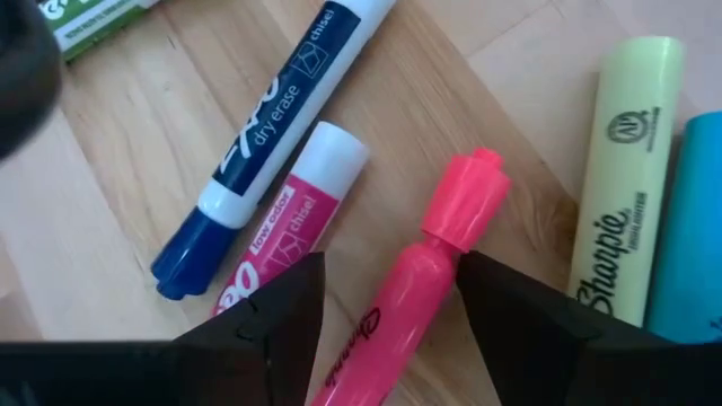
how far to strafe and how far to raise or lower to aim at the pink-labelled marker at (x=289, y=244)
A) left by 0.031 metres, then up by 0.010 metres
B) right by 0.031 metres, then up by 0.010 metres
A) left by 0.031 metres, then up by 0.010 metres
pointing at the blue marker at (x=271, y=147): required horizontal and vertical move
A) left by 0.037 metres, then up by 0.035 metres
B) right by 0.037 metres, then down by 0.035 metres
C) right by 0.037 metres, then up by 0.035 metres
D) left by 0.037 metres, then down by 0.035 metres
A) left by 0.037 metres, then up by 0.035 metres
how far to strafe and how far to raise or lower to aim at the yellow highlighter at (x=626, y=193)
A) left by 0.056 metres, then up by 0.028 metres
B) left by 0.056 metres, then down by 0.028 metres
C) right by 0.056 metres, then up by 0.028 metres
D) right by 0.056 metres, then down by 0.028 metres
C) right by 0.056 metres, then up by 0.028 metres
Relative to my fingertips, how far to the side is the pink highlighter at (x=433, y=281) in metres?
Right by 0.008 metres.
